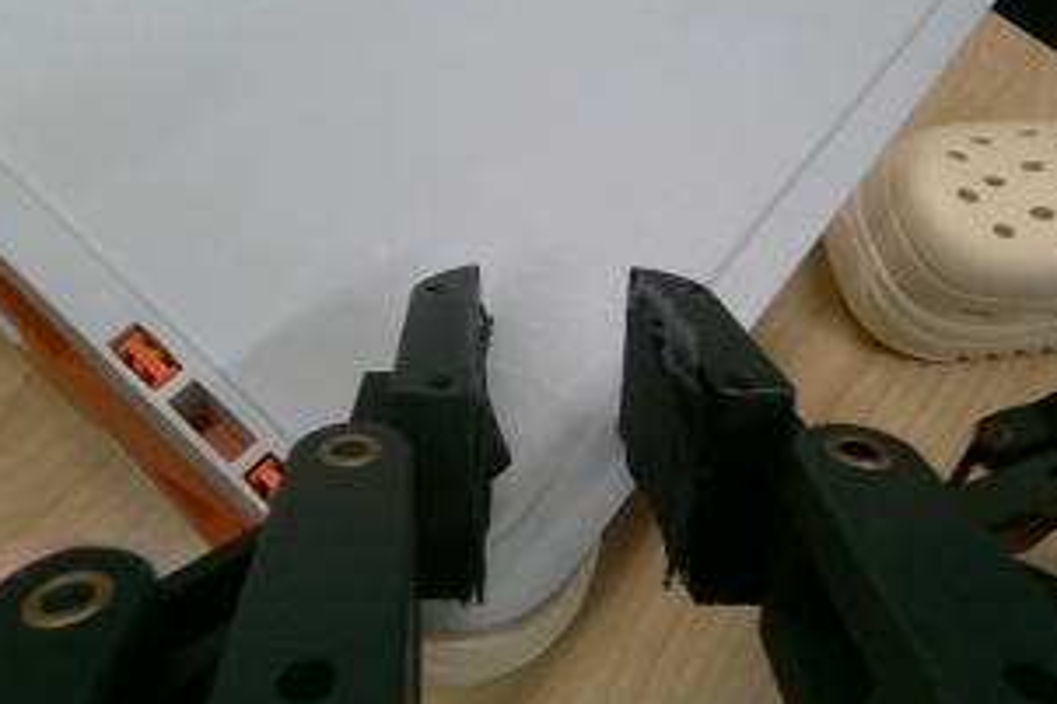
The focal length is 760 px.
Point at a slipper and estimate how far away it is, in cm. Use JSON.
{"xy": [1023, 239], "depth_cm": 29.1}
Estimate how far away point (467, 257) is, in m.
0.120
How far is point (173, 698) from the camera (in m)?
0.061
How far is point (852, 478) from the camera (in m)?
0.068
